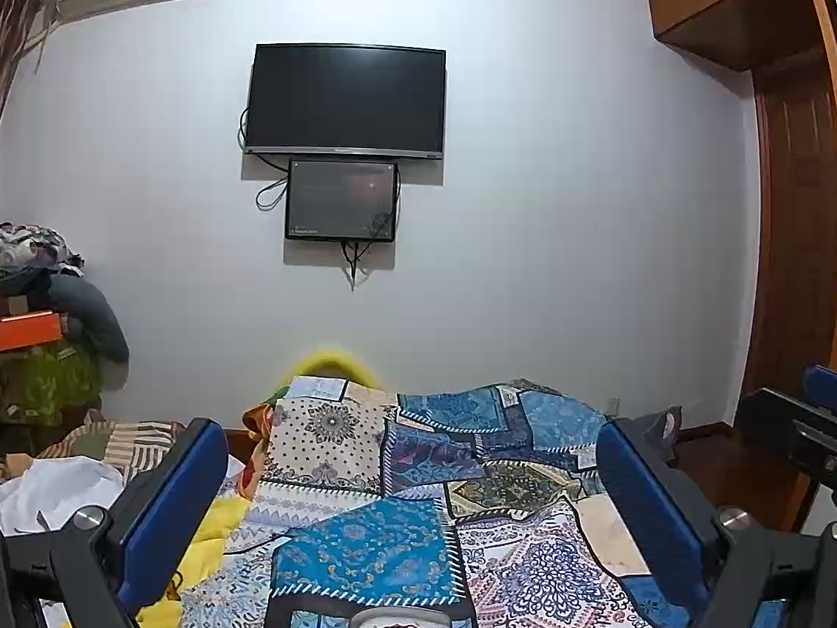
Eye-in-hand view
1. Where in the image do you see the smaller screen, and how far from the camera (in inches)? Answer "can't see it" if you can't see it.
x=342, y=199, 61 inches
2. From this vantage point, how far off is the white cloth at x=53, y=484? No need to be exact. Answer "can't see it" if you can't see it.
25 inches
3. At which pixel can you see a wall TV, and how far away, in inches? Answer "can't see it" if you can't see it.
x=347, y=100, 60 inches
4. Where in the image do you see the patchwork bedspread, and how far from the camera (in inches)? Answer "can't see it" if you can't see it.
x=367, y=549, 19 inches
